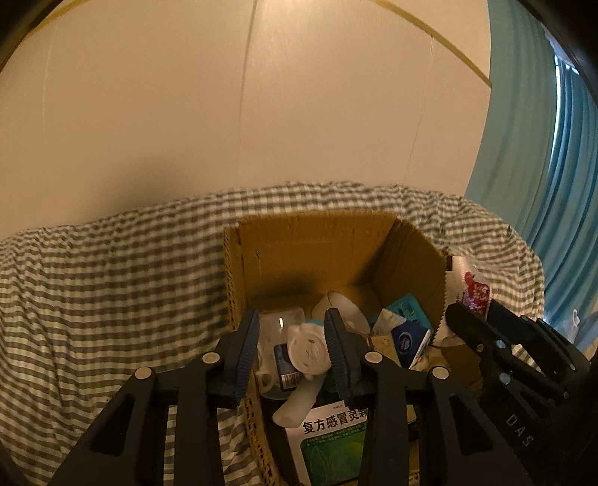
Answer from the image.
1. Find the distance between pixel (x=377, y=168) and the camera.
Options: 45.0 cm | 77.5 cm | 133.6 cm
45.0 cm
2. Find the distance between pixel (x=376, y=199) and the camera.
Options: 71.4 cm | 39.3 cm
39.3 cm
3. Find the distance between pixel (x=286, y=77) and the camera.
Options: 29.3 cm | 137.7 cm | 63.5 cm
29.3 cm
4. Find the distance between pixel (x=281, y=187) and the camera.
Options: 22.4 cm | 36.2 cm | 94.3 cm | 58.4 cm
36.2 cm
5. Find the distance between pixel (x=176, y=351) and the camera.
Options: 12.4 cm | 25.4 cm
25.4 cm
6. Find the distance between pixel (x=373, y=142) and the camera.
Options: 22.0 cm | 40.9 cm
40.9 cm
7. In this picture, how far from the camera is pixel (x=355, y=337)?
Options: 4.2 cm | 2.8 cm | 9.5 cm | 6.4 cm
9.5 cm
